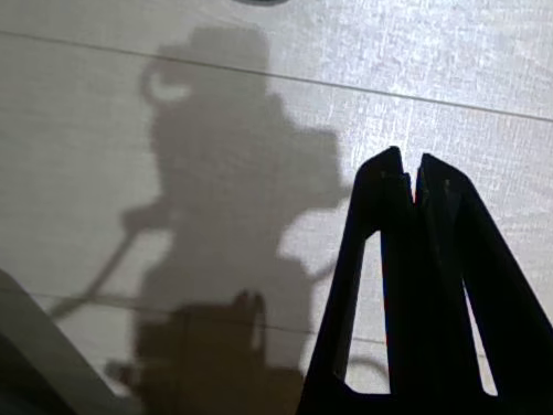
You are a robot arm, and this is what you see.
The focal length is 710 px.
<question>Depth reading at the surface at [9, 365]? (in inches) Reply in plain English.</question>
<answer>I'd estimate 23.2 inches.</answer>
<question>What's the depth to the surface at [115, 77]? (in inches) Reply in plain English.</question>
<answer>Roughly 21.8 inches.</answer>
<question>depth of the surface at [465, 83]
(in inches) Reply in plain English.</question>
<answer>The surface at [465, 83] sits about 21.1 inches away.</answer>
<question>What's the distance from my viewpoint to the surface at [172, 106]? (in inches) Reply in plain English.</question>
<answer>Somewhere near 21.8 inches.</answer>
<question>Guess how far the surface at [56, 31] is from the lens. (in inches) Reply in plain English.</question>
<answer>Somewhere near 21.8 inches.</answer>
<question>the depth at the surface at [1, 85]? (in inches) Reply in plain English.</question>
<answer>Approximately 22.1 inches.</answer>
